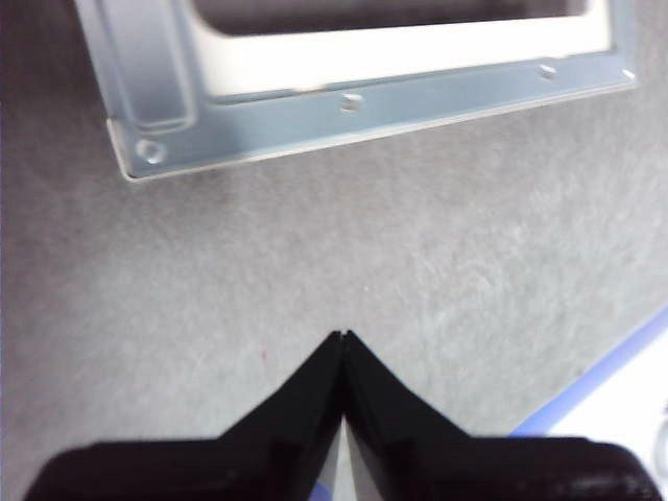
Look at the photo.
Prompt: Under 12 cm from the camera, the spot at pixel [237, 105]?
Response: No

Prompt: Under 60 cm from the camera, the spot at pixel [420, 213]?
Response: Yes

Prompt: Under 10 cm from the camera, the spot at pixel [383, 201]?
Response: No

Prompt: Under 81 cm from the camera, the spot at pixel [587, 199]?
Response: Yes

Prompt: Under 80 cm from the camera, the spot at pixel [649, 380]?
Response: Yes

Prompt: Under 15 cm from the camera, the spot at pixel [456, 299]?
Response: No

